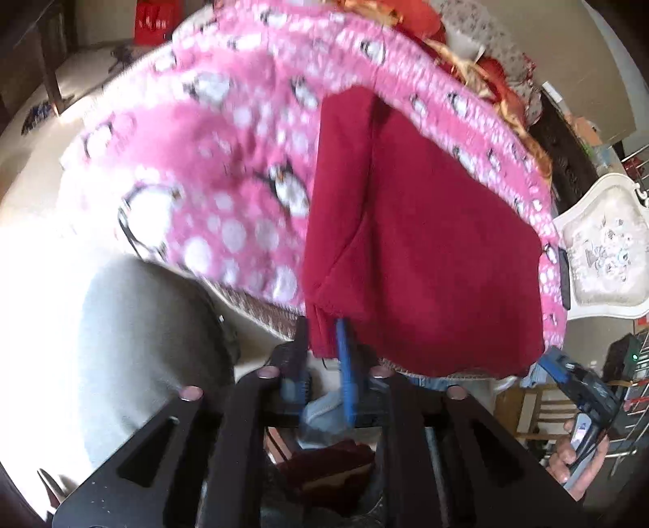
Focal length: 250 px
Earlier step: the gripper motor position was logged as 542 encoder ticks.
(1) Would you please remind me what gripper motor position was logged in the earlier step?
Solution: The gripper motor position was logged as 542 encoder ticks.
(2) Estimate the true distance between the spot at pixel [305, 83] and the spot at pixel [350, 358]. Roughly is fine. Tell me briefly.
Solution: Somewhere around 294 millimetres.
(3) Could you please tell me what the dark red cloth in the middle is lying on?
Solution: Pink fabric with penguins
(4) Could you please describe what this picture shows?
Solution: A wrist or hand-held gripper camera looks down at a dark red piece of clothing spread on pink penguin-print fabric, with a person's leg, a hand holding a blue and black device, and a white-framed chair around it.
